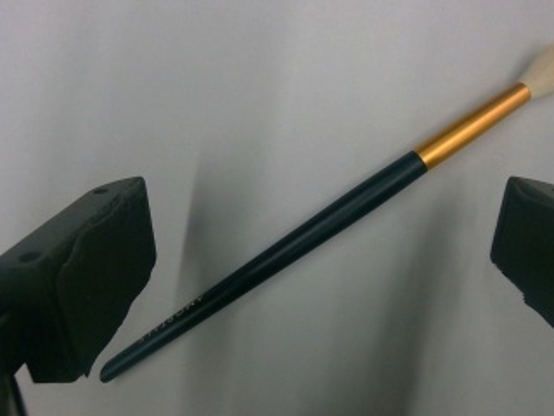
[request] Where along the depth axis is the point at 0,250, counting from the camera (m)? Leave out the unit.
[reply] 0.12
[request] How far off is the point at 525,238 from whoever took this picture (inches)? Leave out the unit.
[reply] 3
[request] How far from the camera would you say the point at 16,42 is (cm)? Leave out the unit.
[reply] 11
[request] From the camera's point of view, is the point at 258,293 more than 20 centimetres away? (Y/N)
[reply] N.
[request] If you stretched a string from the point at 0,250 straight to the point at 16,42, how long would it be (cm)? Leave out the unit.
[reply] 6
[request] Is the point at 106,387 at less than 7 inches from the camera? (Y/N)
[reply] Y.
